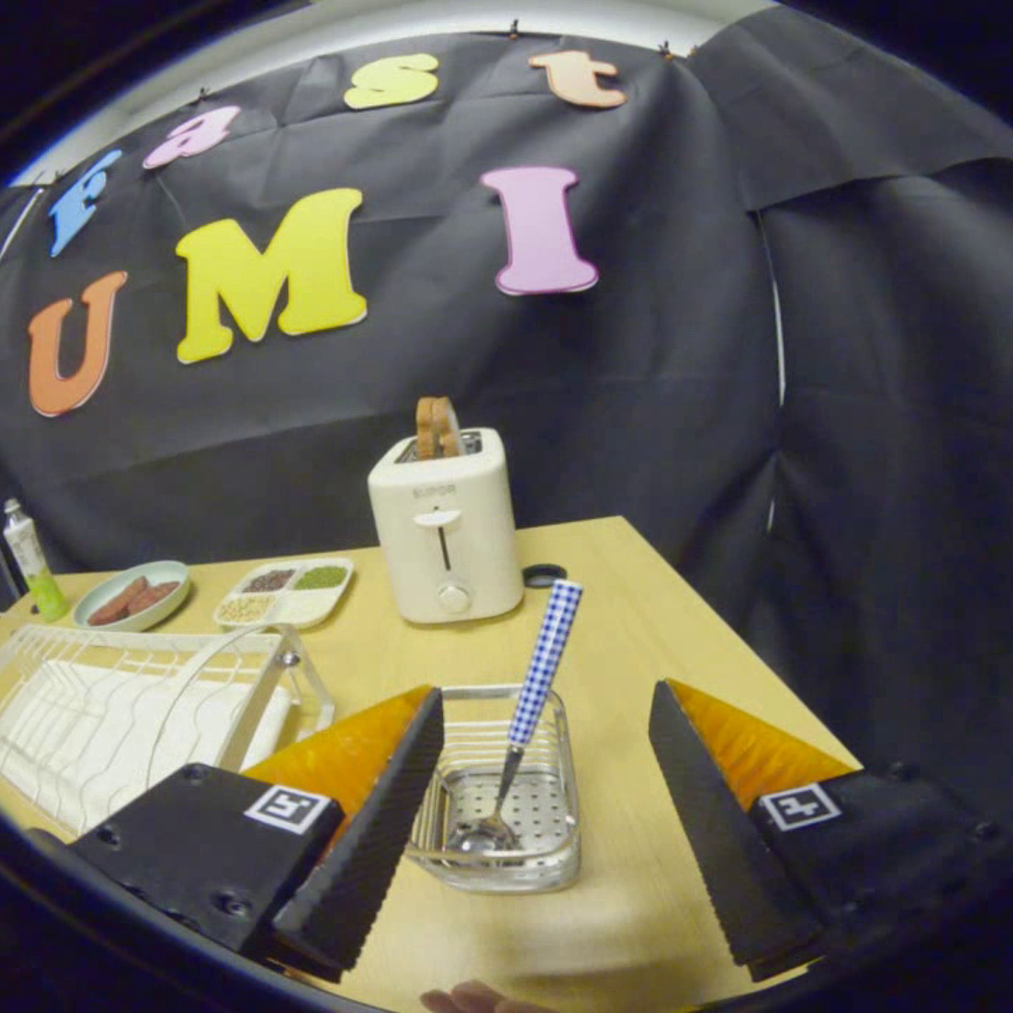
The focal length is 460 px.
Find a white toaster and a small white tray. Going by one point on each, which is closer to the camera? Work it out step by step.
White toaster: pixel (441, 497), depth: about 33.2 cm
Small white tray: pixel (284, 602), depth: about 41.9 cm
Comparison: 33.2 < 41.9
Closer: white toaster
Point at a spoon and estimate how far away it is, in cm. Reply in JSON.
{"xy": [484, 835], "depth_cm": 16.3}
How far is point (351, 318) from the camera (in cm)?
56.3
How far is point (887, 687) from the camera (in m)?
0.504
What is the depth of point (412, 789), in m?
0.096
